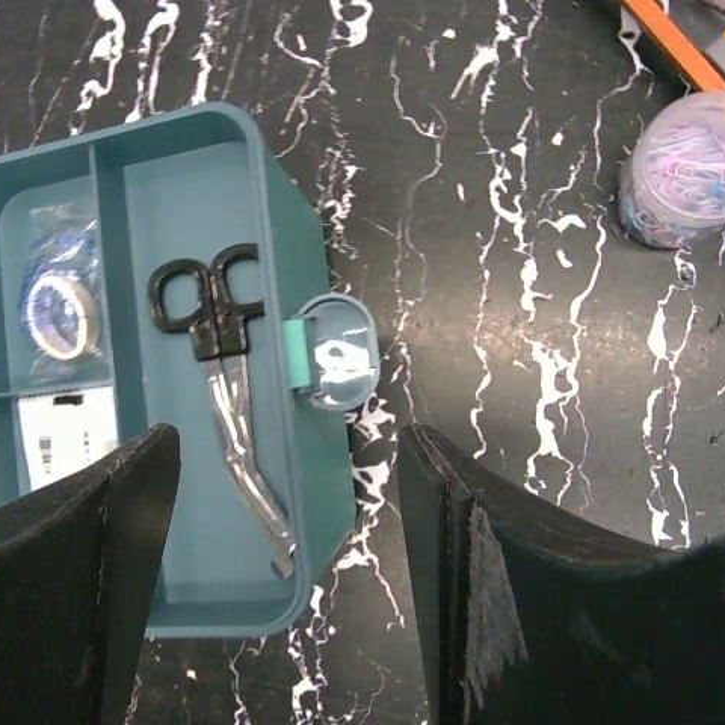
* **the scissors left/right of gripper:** left
